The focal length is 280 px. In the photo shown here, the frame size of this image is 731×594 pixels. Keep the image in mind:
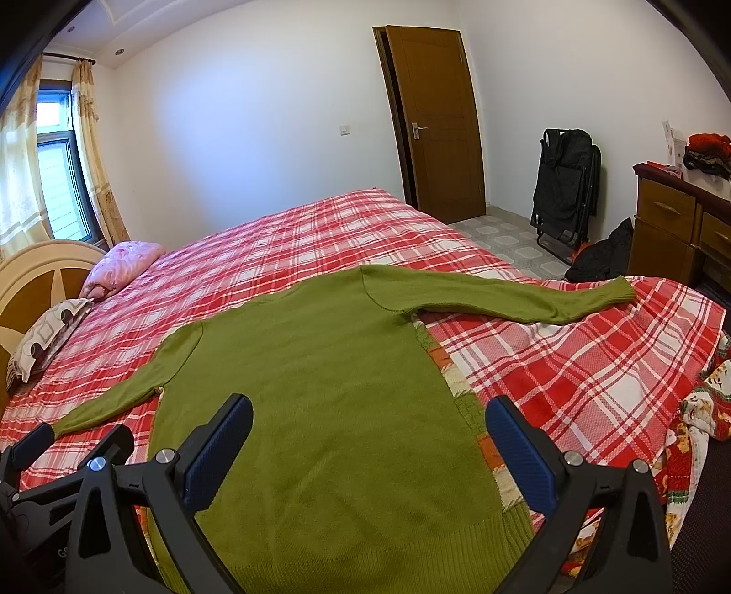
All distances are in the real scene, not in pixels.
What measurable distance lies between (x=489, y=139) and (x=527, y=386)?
286.3 centimetres

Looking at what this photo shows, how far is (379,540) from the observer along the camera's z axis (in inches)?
7.09

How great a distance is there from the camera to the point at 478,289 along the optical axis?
415 millimetres

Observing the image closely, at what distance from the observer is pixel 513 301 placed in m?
0.376

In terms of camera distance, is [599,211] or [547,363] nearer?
[547,363]

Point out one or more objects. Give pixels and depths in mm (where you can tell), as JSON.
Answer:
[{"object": "folded black chair", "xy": [566, 187], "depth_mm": 1371}, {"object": "black bag", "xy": [599, 255], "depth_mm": 1152}, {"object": "wooden dresser", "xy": [675, 224]}, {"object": "brown door", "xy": [434, 123], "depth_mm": 2061}]

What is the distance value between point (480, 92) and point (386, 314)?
2.900 meters

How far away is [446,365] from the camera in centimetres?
31.6

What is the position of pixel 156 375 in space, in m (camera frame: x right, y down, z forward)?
(-0.375, 0.107, 0.385)

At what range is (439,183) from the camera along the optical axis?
2.379 m

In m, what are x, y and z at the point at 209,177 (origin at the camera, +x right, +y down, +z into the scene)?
(-1.322, -1.147, 1.871)

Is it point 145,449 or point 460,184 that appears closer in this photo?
point 145,449

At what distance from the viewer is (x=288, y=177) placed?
2.099 meters

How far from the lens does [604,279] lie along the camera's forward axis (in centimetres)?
104.1

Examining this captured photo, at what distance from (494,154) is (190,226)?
9.547ft

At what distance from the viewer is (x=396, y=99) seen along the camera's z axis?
192.5cm

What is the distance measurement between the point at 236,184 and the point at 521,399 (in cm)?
244.2

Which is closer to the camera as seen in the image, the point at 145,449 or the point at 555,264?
the point at 145,449
